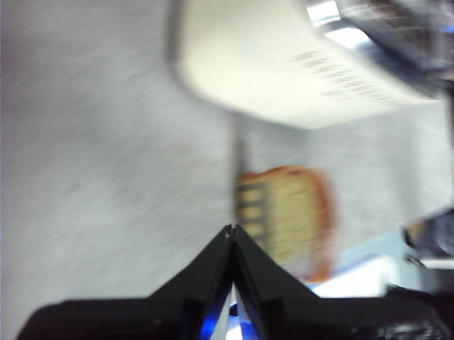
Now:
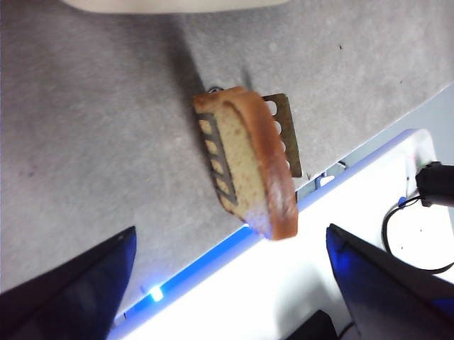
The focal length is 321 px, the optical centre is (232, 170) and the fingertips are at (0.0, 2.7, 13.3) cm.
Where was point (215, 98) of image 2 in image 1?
[274, 171]
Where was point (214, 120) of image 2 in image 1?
[267, 187]
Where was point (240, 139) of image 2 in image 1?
[298, 197]
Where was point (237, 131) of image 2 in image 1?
[298, 192]
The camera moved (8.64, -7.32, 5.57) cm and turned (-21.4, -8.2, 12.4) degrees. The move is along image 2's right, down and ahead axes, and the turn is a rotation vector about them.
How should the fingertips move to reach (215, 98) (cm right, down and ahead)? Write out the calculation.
In image 1: (274, 171)
Lens distortion: small
Without the rotation = (274, 171) rotated by (21.4, 8.2, -12.4) degrees = (313, 28)
Parallax in x = 313 - 215 = 98 px
Pixels from centre = 313 - 232 = 81 px
Depth = (focal length * move right - pixels from centre * move ahead) / parallax = (321 * 8.64 - 81 * 5.57) / 98 = (2773.44 - 451.17) / 98 = 2322.27 / 98 = 23.7 cm
Right of the camera = (x - centre x) * depth / focal length = (215 - 232) * 23.7 / 321 = -1.3 cm
Down from the camera = (y - centre y) * depth / focal length = (98 - 170) * 23.7 / 321 = -5.3 cm
Offset = (right, down, depth) - fingertips = (-1.3, -5.3, 23.7) - (0.0, 2.7, 13.3) = (-1.3, -8.0, 10.4) cm
Between the fingers? no
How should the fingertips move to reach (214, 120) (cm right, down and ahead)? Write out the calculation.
In image 1: (267, 187)
Lens distortion: small
Without the rotation = (267, 187) rotated by (21.4, 8.2, -12.4) degrees = (307, 49)
Parallax in x = 307 - 214 = 93 px
Pixels from centre = 307 - 232 = 75 px
Depth = (focal length * move right - pixels from centre * move ahead) / parallax = (321 * 8.64 - 75 * 5.57) / 93 = (2773.44 - 417.75) / 93 = 2355.69 / 93 = 25.3 cm
Right of the camera = (x - centre x) * depth / focal length = (214 - 232) * 25.3 / 321 = -1.4 cm
Down from the camera = (y - centre y) * depth / focal length = (120 - 170) * 25.3 / 321 = -3.9 cm
Offset = (right, down, depth) - fingertips = (-1.4, -3.9, 25.3) - (0.0, 2.7, 13.3) = (-1.4, -6.6, 12.0) cm
Between the fingers? no
